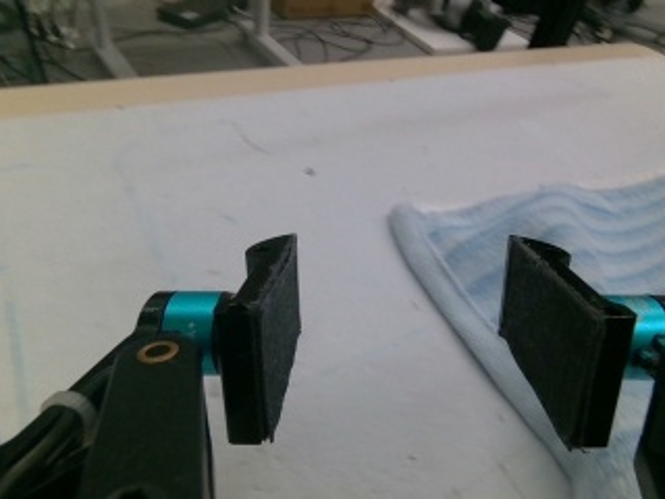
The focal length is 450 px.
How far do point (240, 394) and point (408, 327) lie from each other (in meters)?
0.12

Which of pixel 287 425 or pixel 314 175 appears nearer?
pixel 287 425

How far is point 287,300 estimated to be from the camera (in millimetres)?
93

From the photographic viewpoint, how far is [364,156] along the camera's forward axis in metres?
0.28

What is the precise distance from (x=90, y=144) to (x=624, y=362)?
0.26 metres

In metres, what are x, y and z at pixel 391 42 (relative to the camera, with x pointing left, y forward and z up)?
(-0.284, 2.128, 0.984)

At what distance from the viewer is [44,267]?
0.614ft

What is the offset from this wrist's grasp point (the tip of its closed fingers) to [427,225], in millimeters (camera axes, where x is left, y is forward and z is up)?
(-34, 125, 20)

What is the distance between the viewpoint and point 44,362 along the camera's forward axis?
159mm

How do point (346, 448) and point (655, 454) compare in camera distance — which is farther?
point (346, 448)

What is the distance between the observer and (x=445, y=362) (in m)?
0.18

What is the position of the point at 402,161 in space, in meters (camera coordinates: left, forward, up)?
(-0.043, 0.278, 0.055)

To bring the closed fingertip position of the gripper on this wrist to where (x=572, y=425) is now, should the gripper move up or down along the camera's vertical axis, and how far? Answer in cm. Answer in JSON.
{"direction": "down", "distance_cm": 2.2}

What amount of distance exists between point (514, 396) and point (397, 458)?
55mm

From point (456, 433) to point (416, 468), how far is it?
0.02 m

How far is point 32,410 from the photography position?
0.15m

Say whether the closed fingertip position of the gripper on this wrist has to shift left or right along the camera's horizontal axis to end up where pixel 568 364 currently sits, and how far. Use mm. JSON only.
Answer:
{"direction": "right", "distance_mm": 25}

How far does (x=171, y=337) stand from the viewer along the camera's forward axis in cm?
7.2

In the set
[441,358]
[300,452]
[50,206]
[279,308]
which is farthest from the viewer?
[50,206]

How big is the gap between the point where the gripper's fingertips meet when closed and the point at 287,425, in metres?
0.07

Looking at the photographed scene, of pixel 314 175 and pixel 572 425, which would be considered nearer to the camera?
pixel 572 425

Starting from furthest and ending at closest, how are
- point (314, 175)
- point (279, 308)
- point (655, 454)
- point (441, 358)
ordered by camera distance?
point (314, 175), point (441, 358), point (279, 308), point (655, 454)

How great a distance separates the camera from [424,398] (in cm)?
16.6

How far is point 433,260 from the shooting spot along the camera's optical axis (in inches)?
8.61

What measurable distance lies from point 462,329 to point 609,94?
35.0cm

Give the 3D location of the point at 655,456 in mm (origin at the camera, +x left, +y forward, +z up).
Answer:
(-49, 65, -31)

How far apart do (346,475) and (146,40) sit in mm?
2006
